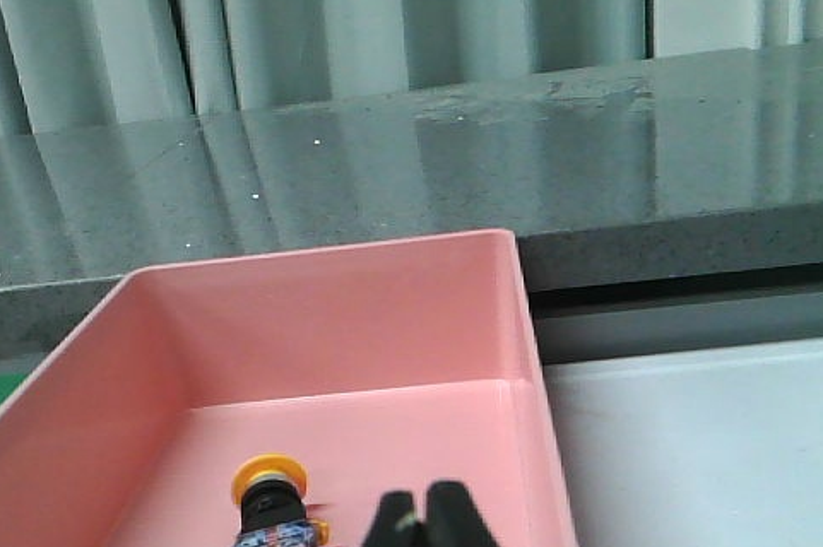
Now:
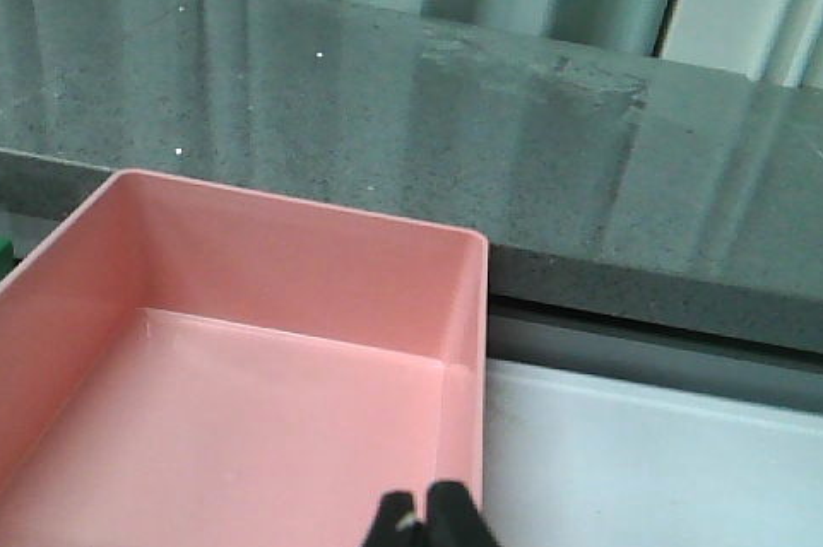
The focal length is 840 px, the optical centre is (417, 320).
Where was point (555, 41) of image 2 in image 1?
[544, 74]
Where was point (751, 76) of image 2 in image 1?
[752, 45]
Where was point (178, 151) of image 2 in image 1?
[188, 245]
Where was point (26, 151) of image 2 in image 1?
[41, 282]
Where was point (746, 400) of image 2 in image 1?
out of view
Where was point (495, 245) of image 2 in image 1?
[524, 238]
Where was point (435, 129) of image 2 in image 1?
[441, 165]
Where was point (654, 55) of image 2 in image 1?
[648, 57]
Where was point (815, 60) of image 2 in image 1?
[812, 17]
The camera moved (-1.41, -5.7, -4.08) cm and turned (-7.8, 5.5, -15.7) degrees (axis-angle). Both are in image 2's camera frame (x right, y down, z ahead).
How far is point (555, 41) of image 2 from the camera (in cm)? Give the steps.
Same point in image 1: (544, 74)
Lens distortion: small
Without the rotation = (544, 74) rotated by (7.8, -5.5, 15.7) degrees = (547, -15)
Disparity in y = -15 - 41 = -56 px
Pixels from centre = -15 - 320 = -335 px
Depth = (focal length * move down - pixels from centre * move ahead) / disparity = (840 * (-5.7) - (-335) * (-4.08)) / (-56) = (-4788 - 1366.8) / (-56) = -6154.8 / (-56) = 109.9 cm
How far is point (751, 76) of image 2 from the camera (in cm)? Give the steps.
Same point in image 1: (752, 45)
Lens distortion: small
Without the rotation = (752, 45) rotated by (7.8, -5.5, 15.7) degrees = (753, 20)
Disparity in y = 20 - 76 = -56 px
Pixels from centre = 20 - 320 = -300 px
Depth = (focal length * move down - pixels from centre * move ahead) / disparity = (840 * (-5.7) - (-300) * (-4.08)) / (-56) = (-4788 - 1224) / (-56) = -6012 / (-56) = 107.4 cm
